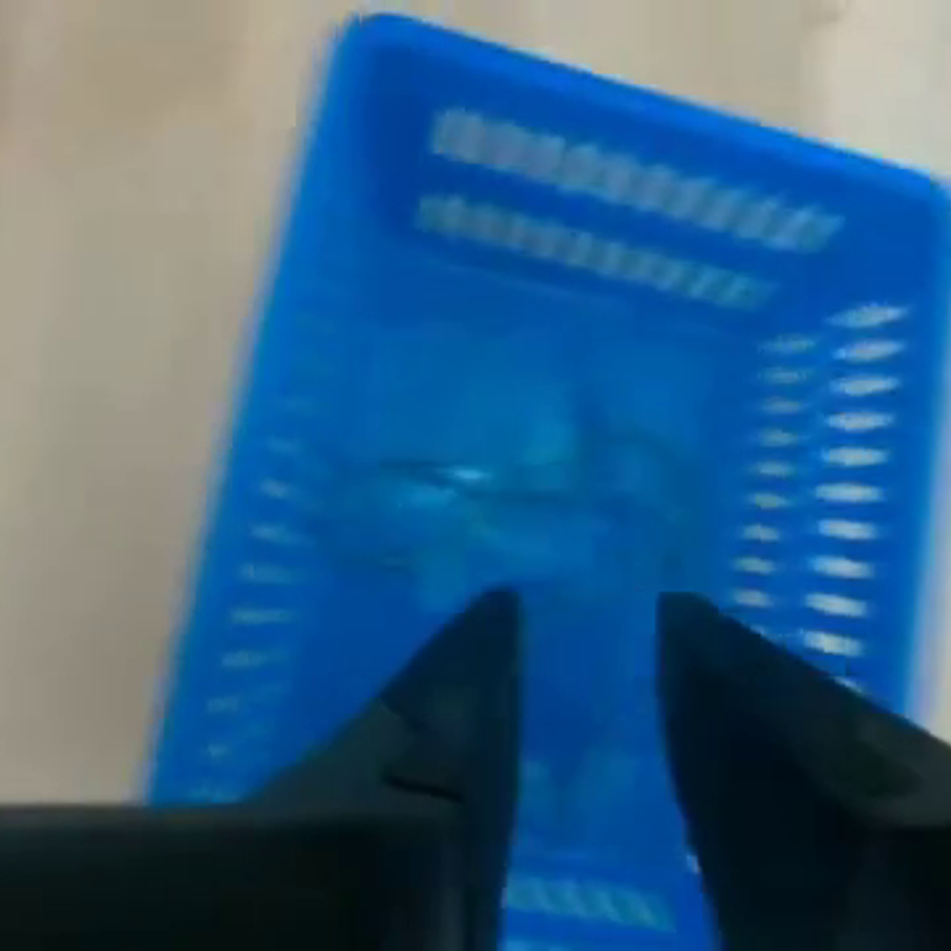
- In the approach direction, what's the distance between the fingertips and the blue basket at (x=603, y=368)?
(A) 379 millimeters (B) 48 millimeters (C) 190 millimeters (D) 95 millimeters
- (D)
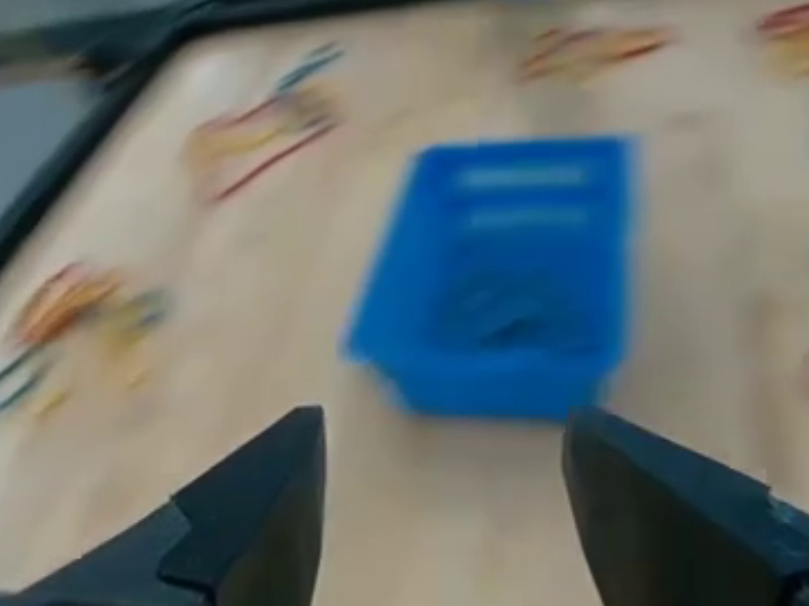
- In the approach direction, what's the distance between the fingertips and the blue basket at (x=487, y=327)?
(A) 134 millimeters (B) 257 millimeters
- (B)
